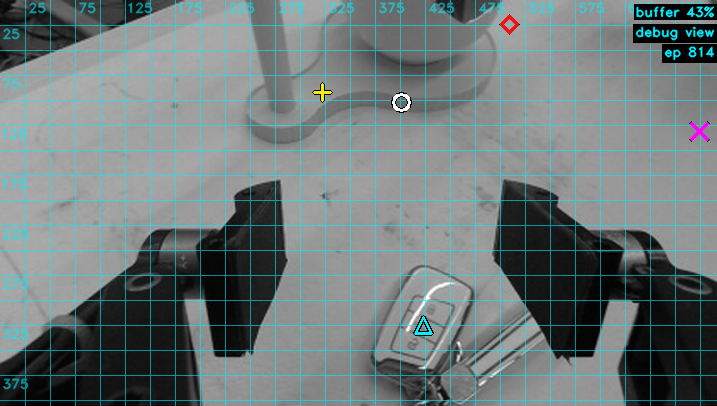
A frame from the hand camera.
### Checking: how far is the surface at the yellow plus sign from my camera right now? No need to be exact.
Around 30 cm.

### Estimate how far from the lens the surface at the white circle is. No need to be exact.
Roughly 30 cm.

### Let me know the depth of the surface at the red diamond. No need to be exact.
It's 39 cm away.

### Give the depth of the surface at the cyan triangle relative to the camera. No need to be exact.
Its depth is about 19 cm.

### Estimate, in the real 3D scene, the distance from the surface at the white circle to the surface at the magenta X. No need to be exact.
That's roughly 26 cm.

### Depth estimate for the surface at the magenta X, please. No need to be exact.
It's about 32 cm away.

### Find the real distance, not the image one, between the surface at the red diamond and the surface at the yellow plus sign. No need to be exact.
It's about 24 cm.

